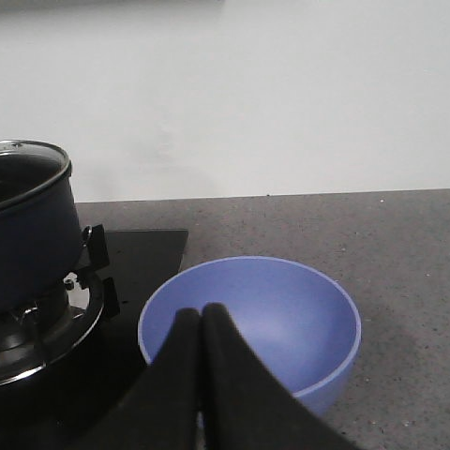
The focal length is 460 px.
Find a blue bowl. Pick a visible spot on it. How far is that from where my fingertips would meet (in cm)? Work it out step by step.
Where the fingertips would meet: pixel (205, 339), depth ~ 11.7 cm
Blue bowl: pixel (297, 319), depth ~ 36.8 cm
Forward = object depth - fingertip depth = 36.8 - 11.7 = 25.1 cm
Right of the fingertips ~ 7.6 cm
Down from the fingertips ~ 5.1 cm
Distance = sqrt(forward**2 + right**2 + down**2) = sqrt(25.1**2 + 7.6**2 + 5.1**2) = 26.7 cm
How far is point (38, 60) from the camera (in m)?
0.591
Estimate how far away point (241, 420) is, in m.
0.067
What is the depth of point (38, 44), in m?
0.582
